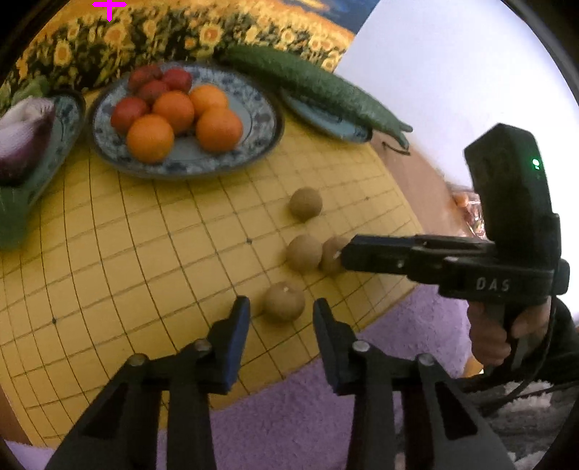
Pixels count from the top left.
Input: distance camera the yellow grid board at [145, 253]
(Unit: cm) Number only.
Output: 11.5
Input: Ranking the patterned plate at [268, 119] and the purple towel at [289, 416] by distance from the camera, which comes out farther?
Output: patterned plate
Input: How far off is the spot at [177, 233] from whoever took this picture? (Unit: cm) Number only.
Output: 12.8
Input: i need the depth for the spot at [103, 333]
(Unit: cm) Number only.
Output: 8.8
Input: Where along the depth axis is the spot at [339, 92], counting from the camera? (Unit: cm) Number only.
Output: 20.7
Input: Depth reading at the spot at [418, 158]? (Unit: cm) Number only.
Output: 37.2
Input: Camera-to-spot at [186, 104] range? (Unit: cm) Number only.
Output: 12.5
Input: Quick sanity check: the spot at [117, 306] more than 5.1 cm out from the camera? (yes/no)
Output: yes
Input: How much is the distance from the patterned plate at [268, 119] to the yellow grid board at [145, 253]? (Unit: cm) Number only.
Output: 15.5
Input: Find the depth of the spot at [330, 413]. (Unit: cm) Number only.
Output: 11.5
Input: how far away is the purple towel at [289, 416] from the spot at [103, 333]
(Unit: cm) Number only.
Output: 12.0
